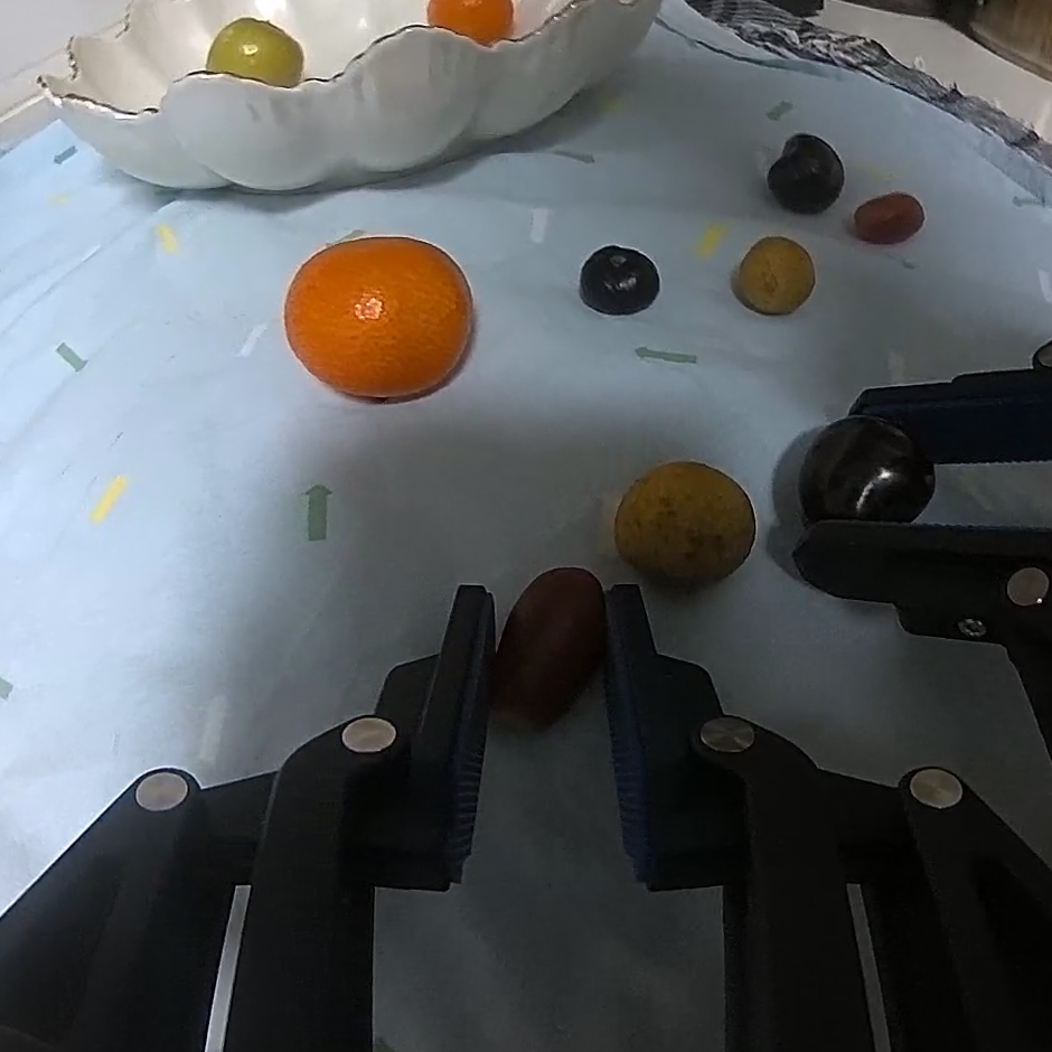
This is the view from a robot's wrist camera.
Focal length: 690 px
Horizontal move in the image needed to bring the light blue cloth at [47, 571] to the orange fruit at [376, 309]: right.
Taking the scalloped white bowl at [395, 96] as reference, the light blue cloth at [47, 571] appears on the left side in the photo.
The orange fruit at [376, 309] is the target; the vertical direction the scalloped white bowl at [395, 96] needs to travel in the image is down.
